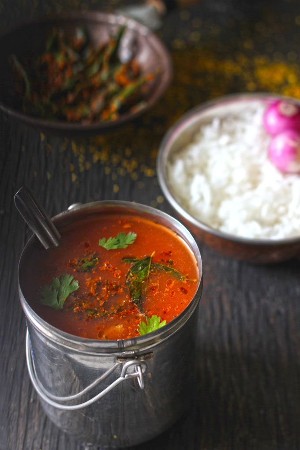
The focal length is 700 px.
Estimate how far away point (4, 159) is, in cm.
39.9
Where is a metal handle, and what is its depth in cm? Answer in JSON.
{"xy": [53, 398], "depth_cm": 45.6}
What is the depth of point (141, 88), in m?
0.724
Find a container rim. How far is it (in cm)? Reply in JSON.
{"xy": [118, 343], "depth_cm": 38.7}
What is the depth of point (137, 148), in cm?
71.3
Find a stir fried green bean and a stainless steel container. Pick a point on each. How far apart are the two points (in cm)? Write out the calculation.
Stir fried green bean: pixel (79, 80), depth ≈ 70.0 cm
Stainless steel container: pixel (117, 366), depth ≈ 40.6 cm
Gap in the image plane ≈ 23.2 cm
Depth gap = 70.0 − 40.6 = 29.4 cm
Distance = √(gap in the image plane² + depth gap²) = √(23.2² + 29.4²) = 37.5 cm
